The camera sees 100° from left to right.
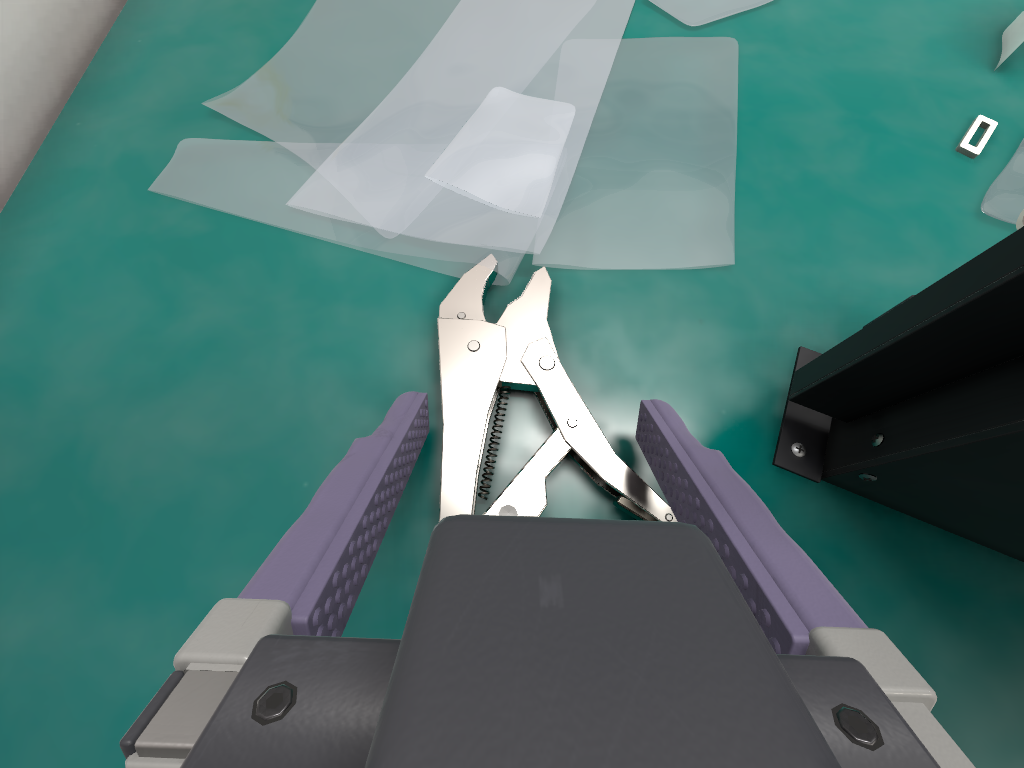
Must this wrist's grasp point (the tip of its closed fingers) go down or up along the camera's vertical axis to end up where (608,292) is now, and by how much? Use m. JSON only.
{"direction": "up", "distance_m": 0.057}

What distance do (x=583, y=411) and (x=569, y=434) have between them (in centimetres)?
1.1

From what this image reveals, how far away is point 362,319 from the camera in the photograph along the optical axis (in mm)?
206

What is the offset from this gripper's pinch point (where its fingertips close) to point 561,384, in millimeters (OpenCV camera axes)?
(13, -12, 12)

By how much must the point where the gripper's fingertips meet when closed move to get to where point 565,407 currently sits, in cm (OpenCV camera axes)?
(1.4, -0.3, 0.9)

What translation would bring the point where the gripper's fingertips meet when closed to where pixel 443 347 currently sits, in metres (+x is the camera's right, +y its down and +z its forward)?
(-0.038, -0.028, 0.018)

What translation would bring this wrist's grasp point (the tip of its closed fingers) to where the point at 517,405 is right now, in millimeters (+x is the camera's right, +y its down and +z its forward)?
(-6, -3, 22)

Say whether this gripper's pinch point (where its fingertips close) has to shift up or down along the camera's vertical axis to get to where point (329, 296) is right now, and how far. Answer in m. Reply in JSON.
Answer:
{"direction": "up", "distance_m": 0.055}

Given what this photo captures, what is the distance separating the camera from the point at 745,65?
27.4cm

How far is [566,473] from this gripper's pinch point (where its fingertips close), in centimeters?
3.1

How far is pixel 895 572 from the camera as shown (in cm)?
16.6

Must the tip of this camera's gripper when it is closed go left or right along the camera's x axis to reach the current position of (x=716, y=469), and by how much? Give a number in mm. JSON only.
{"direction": "right", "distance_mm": 48}

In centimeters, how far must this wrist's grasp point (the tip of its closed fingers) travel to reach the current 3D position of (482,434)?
2.2

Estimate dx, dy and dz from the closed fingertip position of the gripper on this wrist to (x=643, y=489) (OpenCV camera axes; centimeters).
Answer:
(4.2, 2.8, -0.3)

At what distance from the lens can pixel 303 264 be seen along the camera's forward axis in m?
0.22

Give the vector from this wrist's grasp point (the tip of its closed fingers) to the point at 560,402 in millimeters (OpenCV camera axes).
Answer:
(12, -5, 9)

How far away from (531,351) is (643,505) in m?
0.08

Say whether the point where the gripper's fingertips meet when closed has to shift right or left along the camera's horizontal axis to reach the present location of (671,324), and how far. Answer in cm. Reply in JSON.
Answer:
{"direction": "right", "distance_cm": 6.8}

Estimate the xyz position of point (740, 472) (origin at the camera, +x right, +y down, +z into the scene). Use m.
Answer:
(0.095, 0.037, 0.180)
